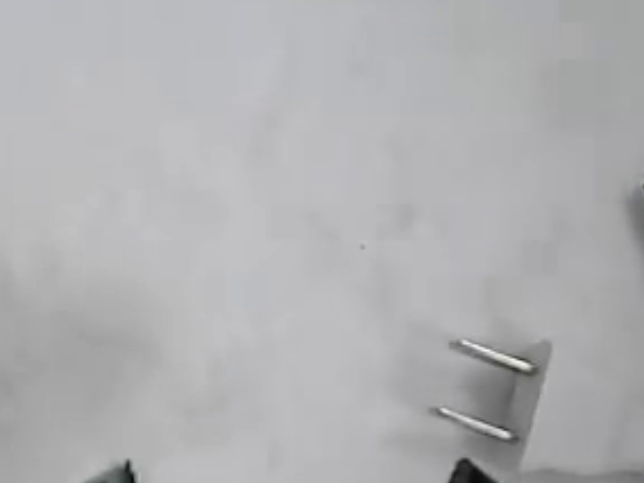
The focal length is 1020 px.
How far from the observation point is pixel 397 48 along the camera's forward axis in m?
0.211

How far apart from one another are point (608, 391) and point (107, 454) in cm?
9.4

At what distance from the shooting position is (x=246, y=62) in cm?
20.9

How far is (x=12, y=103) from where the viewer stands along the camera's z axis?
20.4 cm

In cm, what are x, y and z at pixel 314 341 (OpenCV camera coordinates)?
(-0.1, 1.9, 19.8)

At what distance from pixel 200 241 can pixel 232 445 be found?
0.132ft

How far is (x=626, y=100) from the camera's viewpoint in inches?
8.32

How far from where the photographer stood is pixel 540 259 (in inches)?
8.04

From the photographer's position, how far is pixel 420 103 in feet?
0.686

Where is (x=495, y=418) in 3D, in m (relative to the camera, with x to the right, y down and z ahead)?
(0.033, 0.034, 0.197)

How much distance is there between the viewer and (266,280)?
0.200 meters

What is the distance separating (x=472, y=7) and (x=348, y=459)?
0.305 ft

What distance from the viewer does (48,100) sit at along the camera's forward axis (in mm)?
205

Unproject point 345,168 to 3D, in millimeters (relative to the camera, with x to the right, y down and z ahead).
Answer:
(5, -14, 205)

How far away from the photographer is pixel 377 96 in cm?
20.9

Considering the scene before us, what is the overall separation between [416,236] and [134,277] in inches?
2.19

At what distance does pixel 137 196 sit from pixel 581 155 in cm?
8.7

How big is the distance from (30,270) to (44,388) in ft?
0.077
